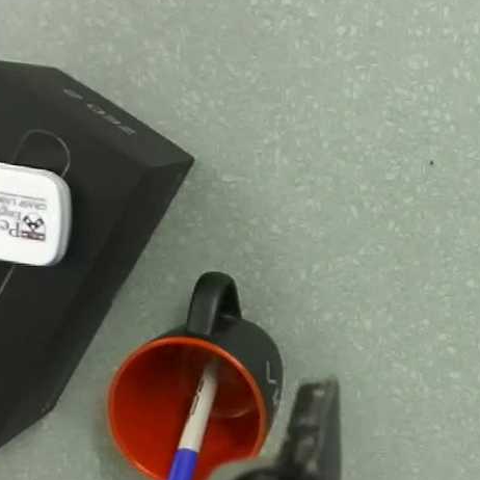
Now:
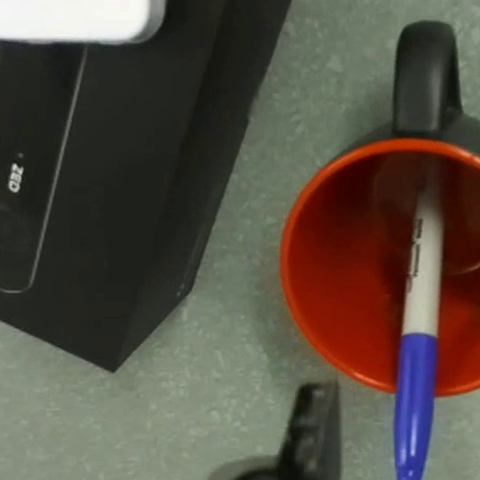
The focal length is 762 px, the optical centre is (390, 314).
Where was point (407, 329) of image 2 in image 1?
[180, 446]
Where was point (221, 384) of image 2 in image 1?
[63, 479]
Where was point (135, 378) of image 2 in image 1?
out of view
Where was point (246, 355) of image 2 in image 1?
[85, 459]
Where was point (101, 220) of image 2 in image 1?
[2, 358]
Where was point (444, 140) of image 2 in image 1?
[214, 342]
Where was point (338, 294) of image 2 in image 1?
[145, 420]
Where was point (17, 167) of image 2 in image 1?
out of view
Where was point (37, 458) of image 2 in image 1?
out of view
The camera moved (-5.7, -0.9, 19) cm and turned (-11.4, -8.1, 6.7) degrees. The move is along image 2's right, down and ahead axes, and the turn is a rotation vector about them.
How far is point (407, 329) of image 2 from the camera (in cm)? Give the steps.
Same point in image 1: (180, 446)
Lens distortion: small
Corrected for the turn = (180, 446) rotated by (11.4, 8.1, -6.7) degrees = (302, 308)
Shift in x = 302 - 407 = -105 px
Pixels from centre = 302 - 390 = -88 px
Depth = (focal length * move right - pixels from centre * move ahead) / shift = (762 * (-5.7) - (-88) * 19) / (-105) = (-4343.4 - (-1672)) / (-105) = -2671.4 / (-105) = 25.4 cm
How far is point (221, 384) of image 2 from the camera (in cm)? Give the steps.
Same point in image 1: (63, 479)
Lens distortion: small
Corrected for the turn = (63, 479) rotated by (11.4, 8.1, -6.7) degrees = (202, 349)
Shift in y = 349 - 384 = -35 px
Pixels from centre = 349 - 314 = 35 px
Depth = (focal length * move down - pixels from centre * move ahead) / shift = (762 * (-0.9) - 35 * 19) / (-35) = (-685.8 - 665) / (-35) = -1350.8 / (-35) = 38.6 cm
